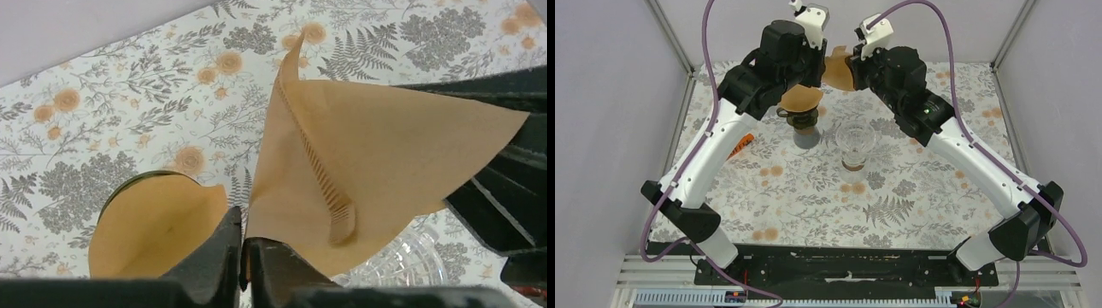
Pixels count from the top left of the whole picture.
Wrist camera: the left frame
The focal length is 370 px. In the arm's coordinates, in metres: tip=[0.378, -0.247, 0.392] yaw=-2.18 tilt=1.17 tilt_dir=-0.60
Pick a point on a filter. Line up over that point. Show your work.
Filter: pixel (386, 154)
Going straight down, the gripper lands at: (252, 267)
Offset right in the image: about 0.048 m
Offset up in the image: about 0.015 m
Image right, in the arm's axes = (cos(yaw), sin(yaw)) = (cos(-2.18), sin(-2.18)) = (-0.572, -0.820)
Image up, in the arm's axes = (-sin(yaw), cos(yaw)) = (0.820, -0.572)
Move = offset right * image right + offset up * image up = 0.048 * (-0.572, -0.820) + 0.015 * (0.820, -0.572) = (-0.015, -0.048) m
New position = tip + move = (0.378, -0.247) + (-0.015, -0.048) = (0.363, -0.295) m
Distance to move = sqrt((-0.015)^2 + (-0.048)^2) = 0.050 m
Lined up already (within 0.02 m)? 0.050 >= 0.02, so no
